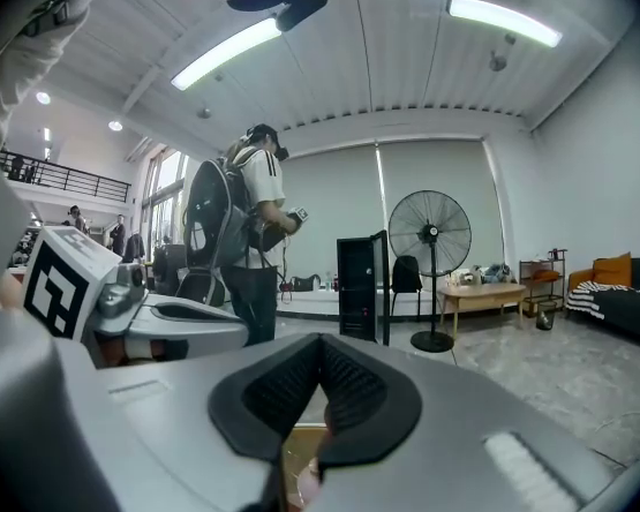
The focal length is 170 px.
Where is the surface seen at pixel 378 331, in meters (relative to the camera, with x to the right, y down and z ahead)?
(0.535, 0.692, 1.487)

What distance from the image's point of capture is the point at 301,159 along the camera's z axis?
2.623 m

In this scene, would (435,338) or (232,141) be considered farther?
(232,141)

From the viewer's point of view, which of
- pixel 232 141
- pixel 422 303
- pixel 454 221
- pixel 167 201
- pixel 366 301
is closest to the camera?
pixel 454 221

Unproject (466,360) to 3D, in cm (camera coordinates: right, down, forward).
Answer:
(114.8, 83.2, 102.2)

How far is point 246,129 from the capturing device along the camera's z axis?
2268mm

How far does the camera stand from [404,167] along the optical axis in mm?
2180

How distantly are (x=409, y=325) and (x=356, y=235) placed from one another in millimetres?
1347

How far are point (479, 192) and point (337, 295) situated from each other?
249.0 centimetres

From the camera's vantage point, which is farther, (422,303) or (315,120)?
(315,120)

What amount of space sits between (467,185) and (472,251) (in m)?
0.943

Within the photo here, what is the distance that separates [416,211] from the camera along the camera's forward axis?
56.16 inches

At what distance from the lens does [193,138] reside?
2187 millimetres

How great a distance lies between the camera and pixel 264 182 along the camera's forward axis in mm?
624

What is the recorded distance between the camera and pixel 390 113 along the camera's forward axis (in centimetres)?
194.4

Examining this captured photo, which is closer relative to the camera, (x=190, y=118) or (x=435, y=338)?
(x=435, y=338)

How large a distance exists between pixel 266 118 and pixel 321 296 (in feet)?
8.824

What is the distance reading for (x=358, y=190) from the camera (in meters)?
2.373

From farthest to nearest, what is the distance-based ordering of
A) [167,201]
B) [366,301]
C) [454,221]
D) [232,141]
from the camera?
[167,201], [232,141], [366,301], [454,221]

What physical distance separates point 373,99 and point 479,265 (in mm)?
2632

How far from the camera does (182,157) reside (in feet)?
12.867

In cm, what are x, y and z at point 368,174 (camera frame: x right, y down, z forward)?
(70.1, -117.2, 232.8)

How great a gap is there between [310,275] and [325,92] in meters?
2.478
